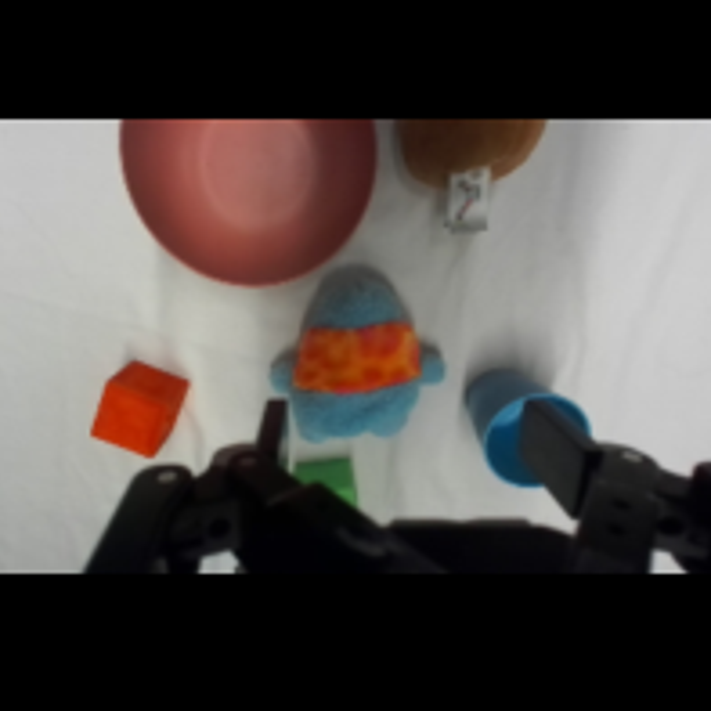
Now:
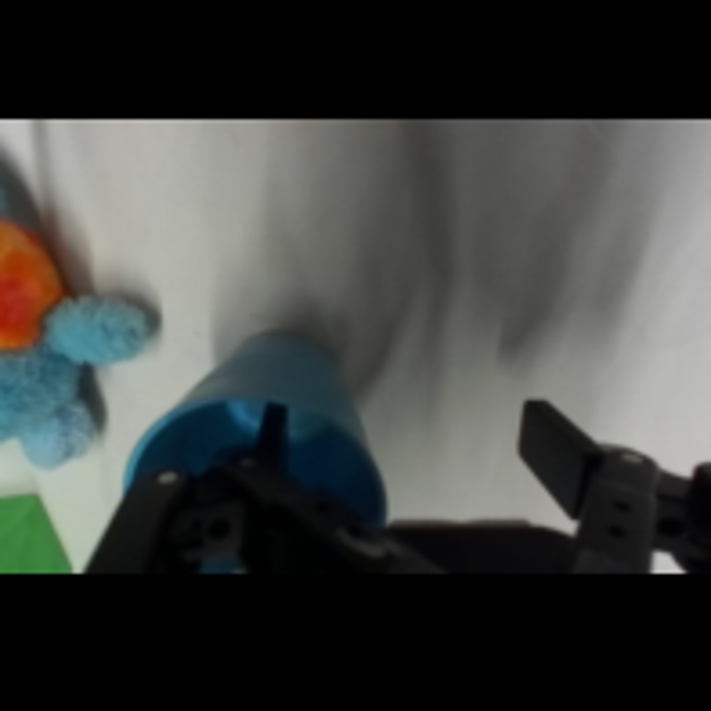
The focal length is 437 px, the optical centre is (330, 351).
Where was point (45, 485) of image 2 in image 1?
[355, 453]
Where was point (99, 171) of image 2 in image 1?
[428, 297]
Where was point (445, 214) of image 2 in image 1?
[585, 316]
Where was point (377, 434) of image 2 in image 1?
hidden
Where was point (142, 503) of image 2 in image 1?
on the gripper
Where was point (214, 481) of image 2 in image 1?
on the gripper
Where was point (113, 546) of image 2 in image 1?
on the gripper
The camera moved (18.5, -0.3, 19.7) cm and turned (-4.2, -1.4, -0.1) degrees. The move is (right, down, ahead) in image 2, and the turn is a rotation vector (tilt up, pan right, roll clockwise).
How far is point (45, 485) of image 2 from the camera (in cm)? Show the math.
Match in image 1: (355, 453)
Lens distortion: small
With the camera's turn undone = (355, 453) rotated by (4.2, 1.4, 0.1) degrees = (365, 420)
Shift in x = 365 - 45 = 320 px
Pixels from centre = 365 - 330 = 35 px
Depth = (focal length * move right - pixels from centre * move ahead) / shift = (437 * 18.5 - 35 * 19.7) / 320 = (8084.5 - 689.5) / 320 = 7395 / 320 = 23.1 cm
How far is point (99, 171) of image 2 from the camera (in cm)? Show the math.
Match in image 1: (428, 297)
Lens distortion: small
With the camera's turn undone = (428, 297) rotated by (4.2, 1.4, 0.1) degrees = (441, 264)
Shift in x = 441 - 99 = 342 px
Pixels from centre = 441 - 330 = 111 px
Depth = (focal length * move right - pixels from centre * move ahead) / shift = (437 * 18.5 - 111 * 19.7) / 342 = (8084.5 - 2186.7) / 342 = 5897.8 / 342 = 17.2 cm
